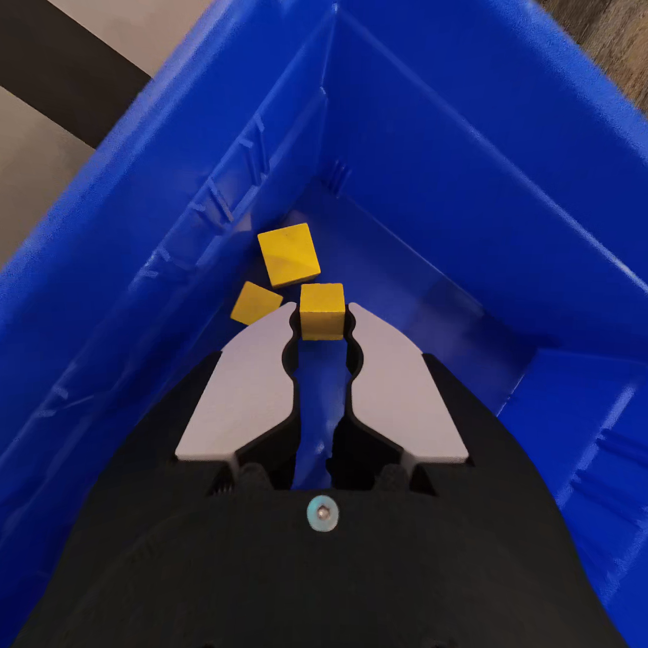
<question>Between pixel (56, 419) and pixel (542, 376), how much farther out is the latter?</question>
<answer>~8.8 centimeters</answer>
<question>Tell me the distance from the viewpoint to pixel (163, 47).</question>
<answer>~14.2 centimeters</answer>
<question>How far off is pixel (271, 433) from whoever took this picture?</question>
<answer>~6.7 centimeters</answer>
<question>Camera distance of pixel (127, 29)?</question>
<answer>~13.9 centimeters</answer>
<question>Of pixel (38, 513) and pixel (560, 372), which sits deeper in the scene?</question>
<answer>Pixel (560, 372)</answer>
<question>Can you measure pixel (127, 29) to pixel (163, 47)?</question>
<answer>~1.8 centimeters</answer>
